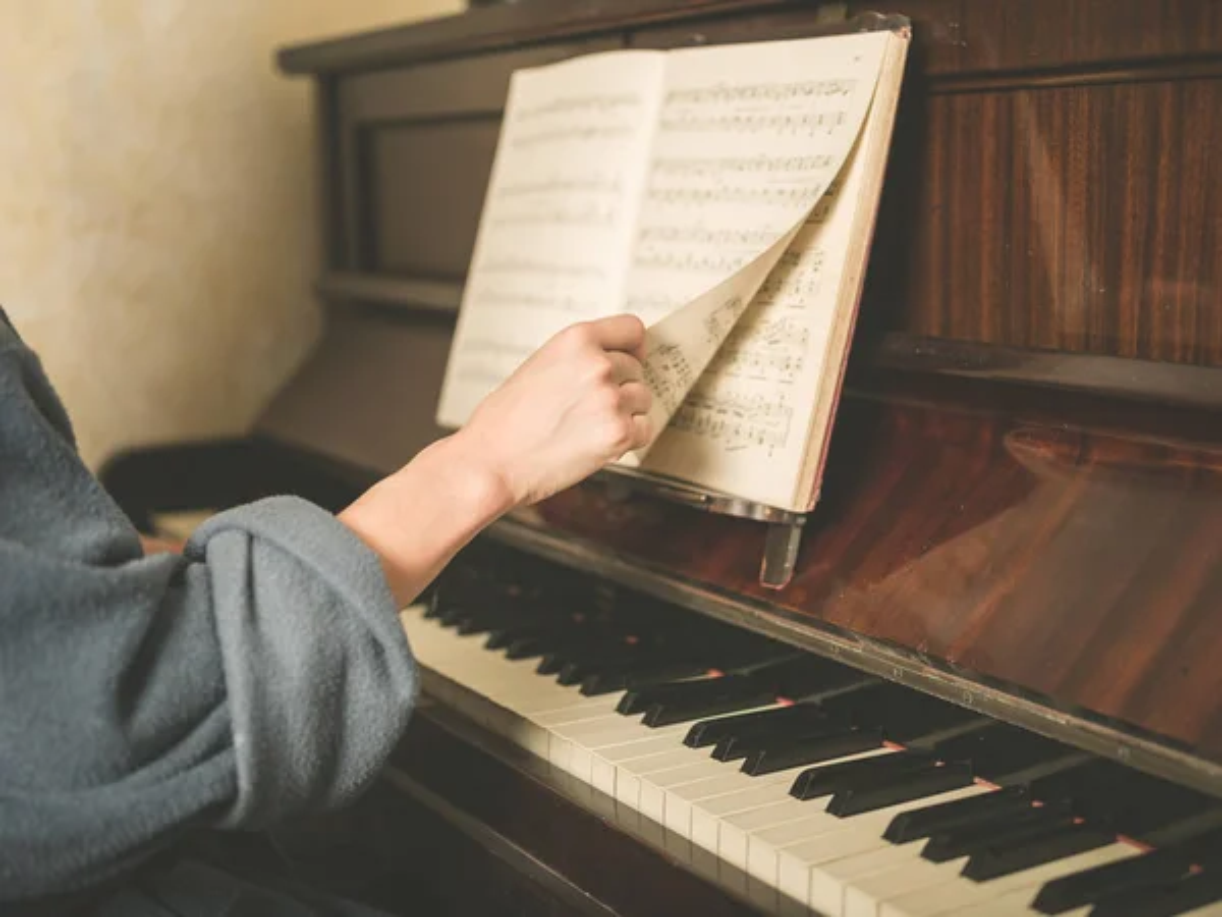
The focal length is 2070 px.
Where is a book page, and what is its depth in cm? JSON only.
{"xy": [736, 196], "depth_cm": 133.7}
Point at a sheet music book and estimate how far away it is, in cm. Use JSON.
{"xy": [691, 243], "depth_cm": 136.4}
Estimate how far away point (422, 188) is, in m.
1.853
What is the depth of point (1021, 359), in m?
1.227
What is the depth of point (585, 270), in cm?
145.2
